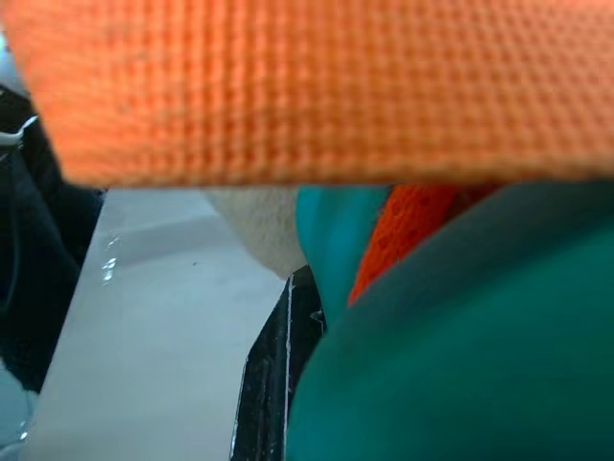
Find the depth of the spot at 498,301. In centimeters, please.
Approx. 4.7 centimeters
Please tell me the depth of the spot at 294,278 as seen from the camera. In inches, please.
Approx. 3.2 inches
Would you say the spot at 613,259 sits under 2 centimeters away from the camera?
No
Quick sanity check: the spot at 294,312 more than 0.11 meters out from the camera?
No
